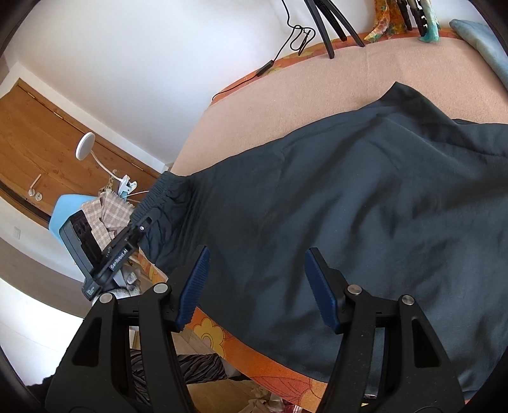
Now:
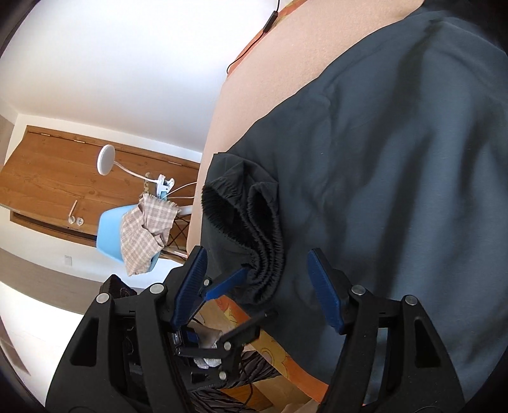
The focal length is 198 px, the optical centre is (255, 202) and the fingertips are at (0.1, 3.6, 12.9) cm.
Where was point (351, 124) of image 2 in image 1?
[293, 178]
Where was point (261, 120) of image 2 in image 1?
[231, 158]
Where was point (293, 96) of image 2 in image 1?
[261, 146]
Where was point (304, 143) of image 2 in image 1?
[259, 183]
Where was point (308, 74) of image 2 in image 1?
[277, 131]
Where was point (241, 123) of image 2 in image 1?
[212, 154]
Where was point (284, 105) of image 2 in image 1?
[252, 151]
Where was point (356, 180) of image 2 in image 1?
[285, 215]
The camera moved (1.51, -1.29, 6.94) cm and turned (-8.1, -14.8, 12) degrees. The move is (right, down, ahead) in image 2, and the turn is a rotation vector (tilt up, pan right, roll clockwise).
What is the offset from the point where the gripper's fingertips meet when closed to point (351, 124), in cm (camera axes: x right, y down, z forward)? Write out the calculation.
In image 1: (293, 178)
Lens distortion: too large to triangulate
Depth ≈ 12.7 cm
Right of the camera ≈ 7.2 cm
Down from the camera ≈ -5.9 cm
Offset = (right, down, depth) − fingertips = (7.2, -5.9, 12.7) − (0.1, 3.6, 12.9) = (7.1, -9.5, -0.2) cm
Between the fingers? no
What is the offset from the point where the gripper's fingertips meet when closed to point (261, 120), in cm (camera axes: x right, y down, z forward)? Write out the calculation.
In image 1: (231, 158)
Lens distortion: too large to triangulate
Depth ≈ 23.6 cm
Right of the camera ≈ 0.8 cm
Down from the camera ≈ -10.4 cm
Offset = (right, down, depth) − fingertips = (0.8, -10.4, 23.6) − (0.1, 3.6, 12.9) = (0.7, -14.0, 10.7) cm
Between the fingers? no
